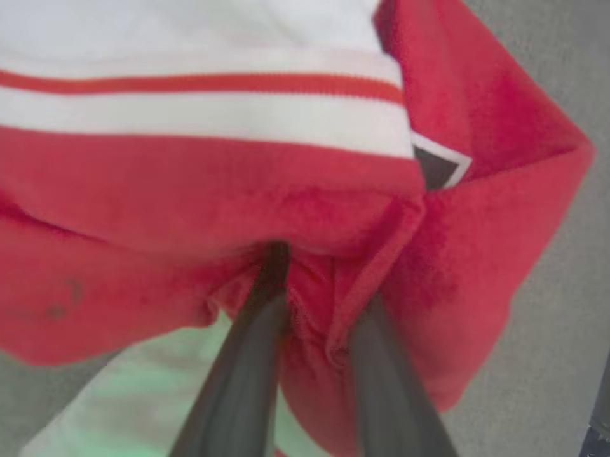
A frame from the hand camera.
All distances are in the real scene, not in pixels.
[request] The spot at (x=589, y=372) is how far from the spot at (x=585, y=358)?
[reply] 0.9 cm
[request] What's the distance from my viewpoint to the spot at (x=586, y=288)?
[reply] 14.7 cm
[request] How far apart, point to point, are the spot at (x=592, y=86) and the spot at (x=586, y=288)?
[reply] 10.6 cm
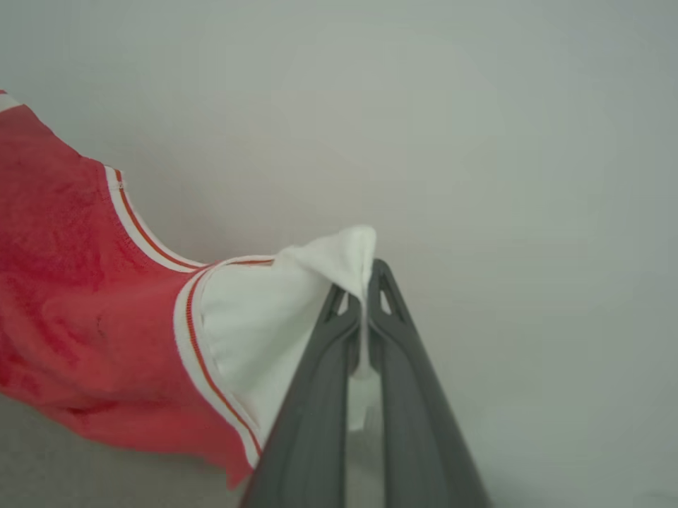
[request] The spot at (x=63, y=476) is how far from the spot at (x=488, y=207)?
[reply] 36.0 cm
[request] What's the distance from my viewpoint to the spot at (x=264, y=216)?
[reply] 33.6 cm
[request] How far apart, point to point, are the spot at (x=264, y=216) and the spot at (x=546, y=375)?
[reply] 31.3 cm
